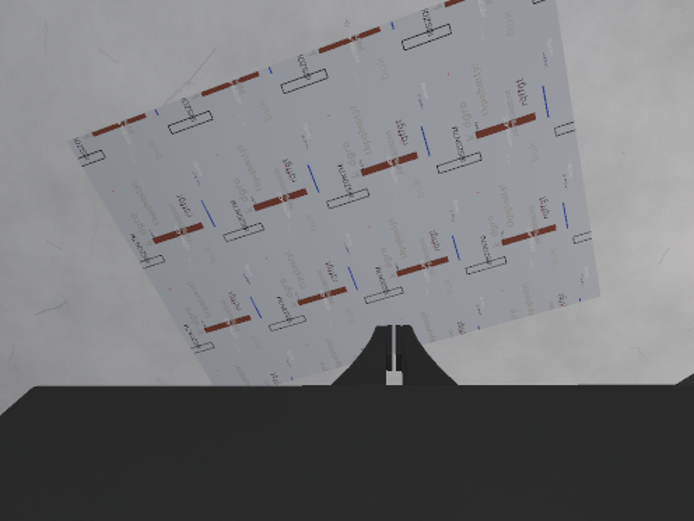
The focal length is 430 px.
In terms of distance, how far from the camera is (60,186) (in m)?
0.29

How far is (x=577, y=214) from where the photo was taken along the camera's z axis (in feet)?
0.87

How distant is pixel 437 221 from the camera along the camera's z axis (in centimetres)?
27.7

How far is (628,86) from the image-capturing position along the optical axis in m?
0.23

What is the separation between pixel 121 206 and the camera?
29.2 centimetres

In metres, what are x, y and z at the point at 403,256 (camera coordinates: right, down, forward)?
(0.039, -0.003, 0.289)

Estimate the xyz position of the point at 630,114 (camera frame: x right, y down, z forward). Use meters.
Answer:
(0.170, -0.088, 0.239)

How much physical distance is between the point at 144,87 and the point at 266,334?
0.18 meters

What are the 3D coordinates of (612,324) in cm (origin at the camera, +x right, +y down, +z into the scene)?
(19.4, 4.6, 29.6)

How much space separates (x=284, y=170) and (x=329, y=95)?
0.175 feet

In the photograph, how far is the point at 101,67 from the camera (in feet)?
0.85

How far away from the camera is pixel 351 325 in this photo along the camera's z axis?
314 mm

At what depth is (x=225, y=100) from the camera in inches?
10.18

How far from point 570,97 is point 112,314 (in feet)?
1.11

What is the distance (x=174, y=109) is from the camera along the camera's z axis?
264 mm
